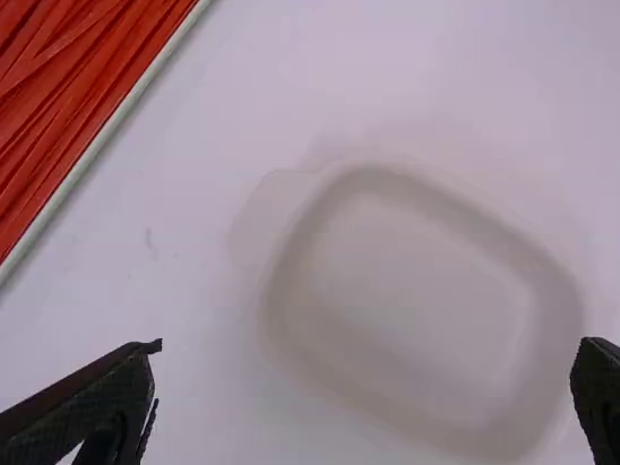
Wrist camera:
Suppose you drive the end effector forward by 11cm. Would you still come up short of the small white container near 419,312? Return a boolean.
True

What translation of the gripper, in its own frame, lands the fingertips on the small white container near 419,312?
The gripper should go 34mm right, 115mm down and 156mm forward.

